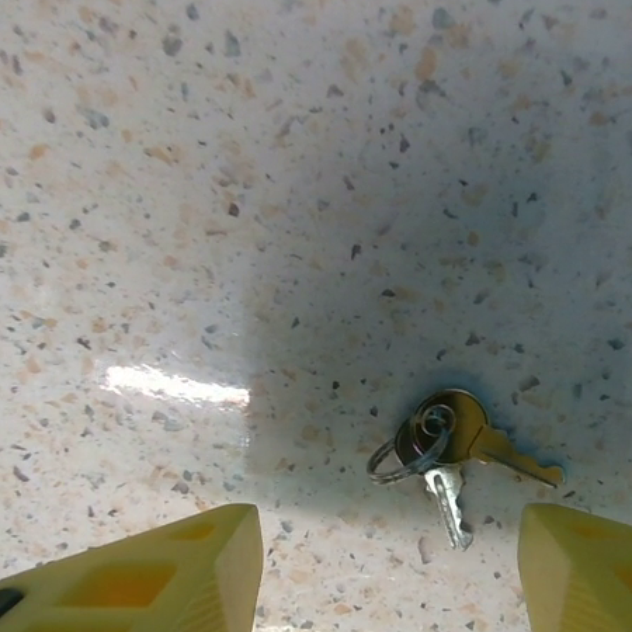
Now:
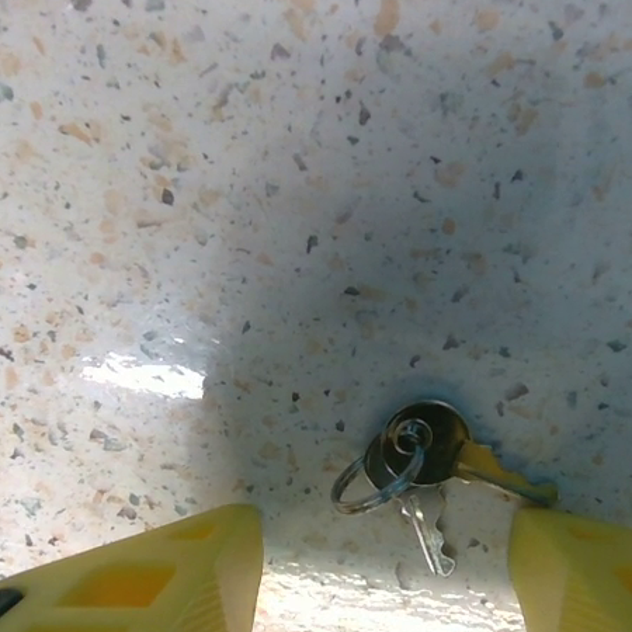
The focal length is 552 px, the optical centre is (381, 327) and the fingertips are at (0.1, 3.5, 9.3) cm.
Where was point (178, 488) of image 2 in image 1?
[227, 466]
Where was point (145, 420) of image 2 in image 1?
[202, 404]
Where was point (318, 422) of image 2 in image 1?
[354, 407]
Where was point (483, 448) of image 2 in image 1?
[499, 433]
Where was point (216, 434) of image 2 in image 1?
[264, 417]
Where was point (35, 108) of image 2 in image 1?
[126, 134]
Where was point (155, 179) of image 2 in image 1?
[223, 194]
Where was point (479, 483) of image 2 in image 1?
[495, 465]
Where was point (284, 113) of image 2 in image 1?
[336, 141]
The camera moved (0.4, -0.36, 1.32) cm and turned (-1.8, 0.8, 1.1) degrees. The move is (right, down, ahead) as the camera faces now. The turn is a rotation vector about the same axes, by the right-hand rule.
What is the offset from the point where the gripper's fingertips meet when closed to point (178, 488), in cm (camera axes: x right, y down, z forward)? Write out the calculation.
Match in image 1: (227, 466)
Lens distortion: small
Corrected for the turn = (227, 466) rotated by (1.8, -0.8, -1.1) degrees = (222, 451)
Parallax in x = 222 - 178 = 44 px
Pixels from centre = 222 - 381 = -159 px
Depth = (focal length · move right - pixels from centre · move ahead) / parallax = (552 · 0.4 - (-159) · 1.32) / 44 = (220.8 - (-209.88)) / 44 = 430.68 / 44 = 9.8 cm
Right of the camera = (x - centre x) · depth / focal length = (178 - 381) · 9.8 / 552 = -3.6 cm
Down from the camera = (y - centre y) · depth / focal length = (488 - 327) · 9.8 / 552 = 2.9 cm
From the fingertips = (right, down, depth) - fingertips = (-3.6, 2.9, 9.8) - (0.1, 3.5, 9.3) = (-3.7, -0.6, 0.5) cm
Is that point where the fingertips would close? maybe
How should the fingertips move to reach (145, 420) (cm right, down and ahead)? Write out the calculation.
Match in image 1: (202, 404)
Lens distortion: small
Corrected for the turn = (202, 404) rotated by (1.8, -0.8, -1.1) degrees = (196, 390)
Parallax in x = 196 - 145 = 51 px
Pixels from centre = 196 - 381 = -185 px
Depth = (focal length · move right - pixels from centre · move ahead) / parallax = (552 · 0.4 - (-185) · 1.32) / 51 = (220.8 - (-244.2)) / 51 = 465 / 51 = 9.1 cm
Right of the camera = (x - centre x) · depth / focal length = (145 - 381) · 9.1 / 552 = -3.9 cm
Down from the camera = (y - centre y) · depth / focal length = (420 - 327) · 9.1 / 552 = 1.5 cm
From the fingertips = (right, down, depth) - fingertips = (-3.9, 1.5, 9.1) - (0.1, 3.5, 9.3) = (-4.0, -2.0, -0.2) cm
Is that point where the fingertips would close? no
